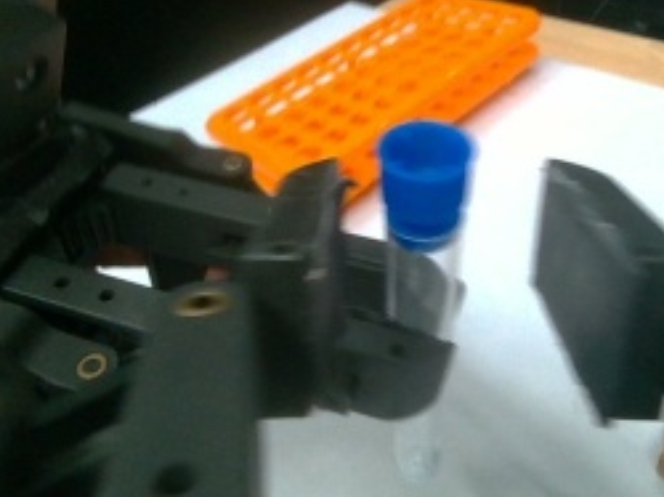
The width of the blue cap @ (426, 150) is 1.3 cm.
For the orange rack @ (418, 67) versus the blue cap @ (426, 150), the deeper object is the orange rack.
The longest side of the blue cap @ (426, 150) is approximately 2.2 cm.
